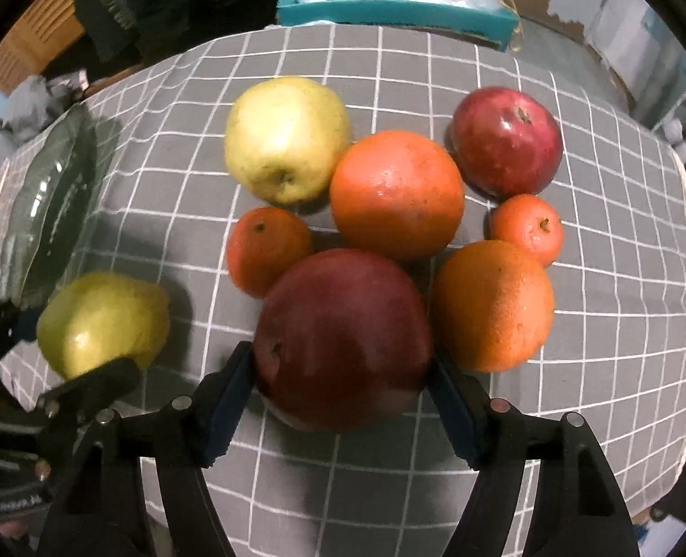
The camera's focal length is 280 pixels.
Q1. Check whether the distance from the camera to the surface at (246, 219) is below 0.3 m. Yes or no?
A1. yes

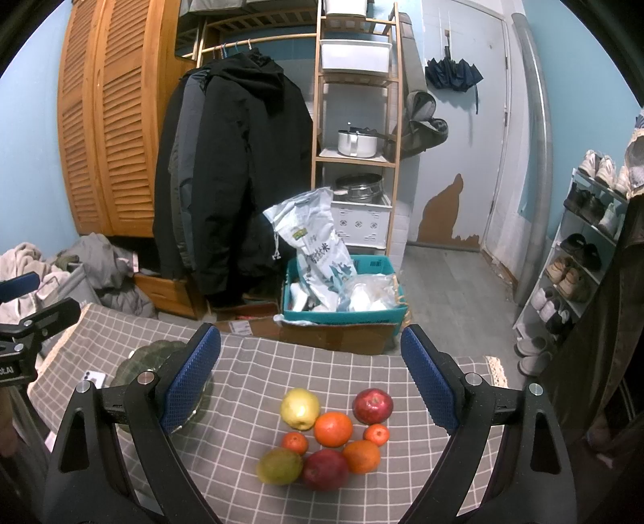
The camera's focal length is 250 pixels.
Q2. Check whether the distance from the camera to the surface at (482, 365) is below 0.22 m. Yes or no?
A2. no

